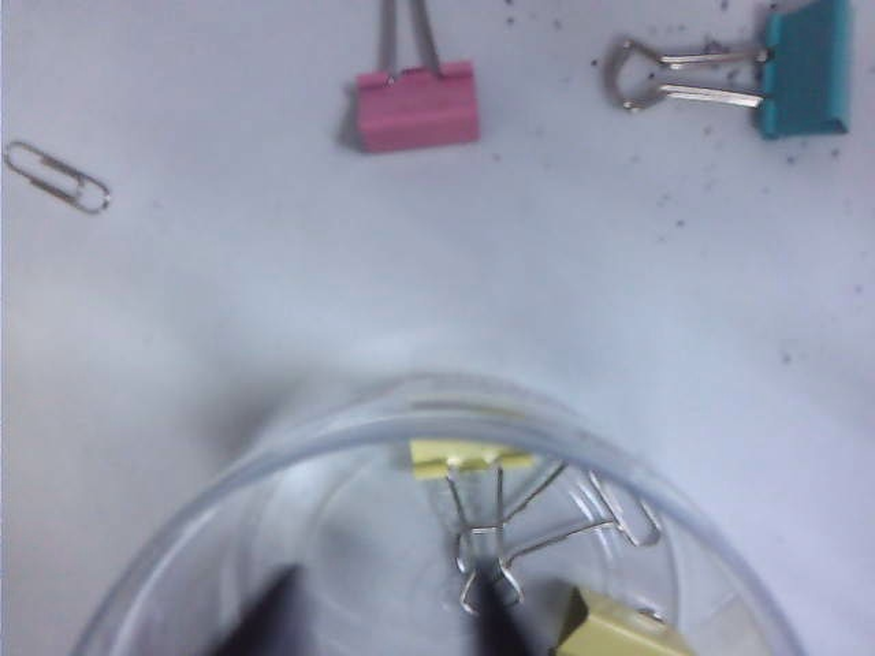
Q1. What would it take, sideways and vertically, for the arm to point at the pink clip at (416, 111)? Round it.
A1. right: 0cm; up: 6cm

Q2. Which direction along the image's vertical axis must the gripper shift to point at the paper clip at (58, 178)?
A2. up

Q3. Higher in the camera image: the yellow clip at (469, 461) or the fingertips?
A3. the yellow clip at (469, 461)

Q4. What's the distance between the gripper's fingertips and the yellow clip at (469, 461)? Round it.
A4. approximately 4cm

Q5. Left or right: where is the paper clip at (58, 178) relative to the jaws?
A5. left

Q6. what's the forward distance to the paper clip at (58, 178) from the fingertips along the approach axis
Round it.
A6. approximately 8cm

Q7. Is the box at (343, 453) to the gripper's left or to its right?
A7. left

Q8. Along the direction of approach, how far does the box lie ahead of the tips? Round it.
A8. approximately 4cm

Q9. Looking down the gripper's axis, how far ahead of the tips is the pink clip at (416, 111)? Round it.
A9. approximately 7cm

